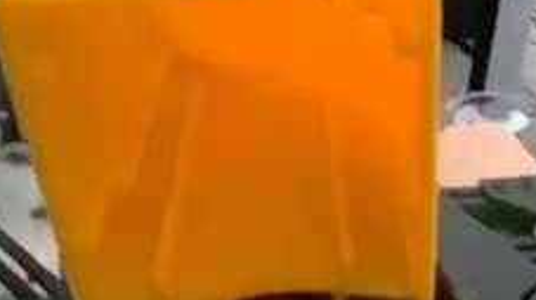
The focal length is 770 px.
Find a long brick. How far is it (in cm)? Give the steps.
Pixel: (223, 93)
Edge pixels: (15, 108), (438, 108)
Span in pixels = 438 − 15 = 423 px
Actual span ≈ 3.6 cm
Distance from the camera = focal length × actual span ÷ span in pixels = 770 × 3.6 ÷ 423 = 6.6 cm
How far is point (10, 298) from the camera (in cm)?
33.9
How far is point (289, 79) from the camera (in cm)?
6.5
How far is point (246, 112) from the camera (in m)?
0.066
